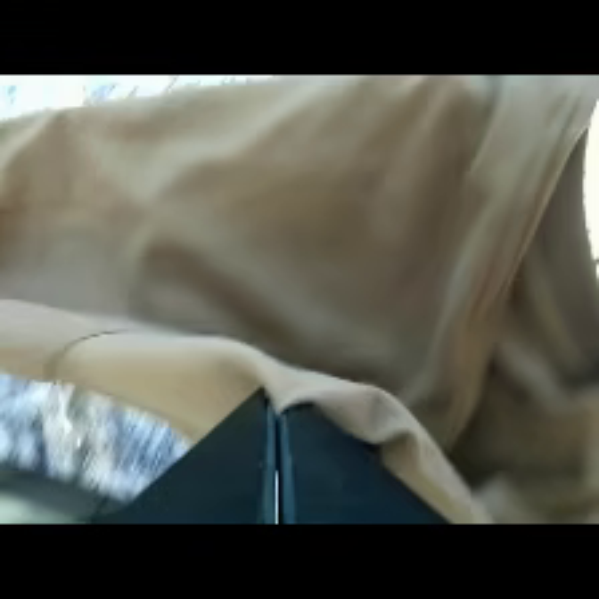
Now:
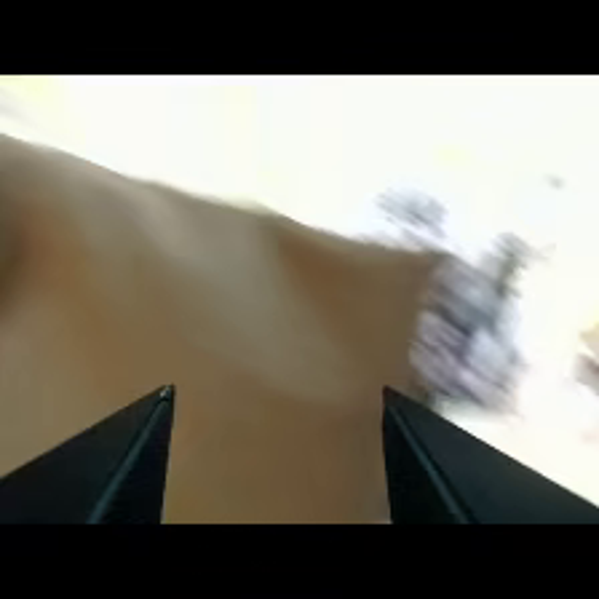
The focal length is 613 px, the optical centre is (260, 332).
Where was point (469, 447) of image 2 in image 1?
on the gripper
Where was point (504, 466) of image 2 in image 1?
on the gripper
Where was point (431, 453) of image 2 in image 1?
on the gripper
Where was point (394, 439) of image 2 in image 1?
on the gripper
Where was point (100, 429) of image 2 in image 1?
on the gripper
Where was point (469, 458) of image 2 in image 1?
on the gripper
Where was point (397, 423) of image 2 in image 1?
on the gripper
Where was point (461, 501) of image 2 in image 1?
on the gripper
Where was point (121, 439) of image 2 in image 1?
on the gripper
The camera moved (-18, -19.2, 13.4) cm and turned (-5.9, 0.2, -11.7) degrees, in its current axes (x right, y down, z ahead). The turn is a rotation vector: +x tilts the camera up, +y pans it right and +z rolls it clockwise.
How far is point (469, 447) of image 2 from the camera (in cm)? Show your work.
Same point in image 1: it moves with the camera, so can't triangulate
Depth ≈ 12.6 cm
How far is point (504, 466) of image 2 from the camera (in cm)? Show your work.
Same point in image 1: it moves with the camera, so can't triangulate
Depth ≈ 11.8 cm
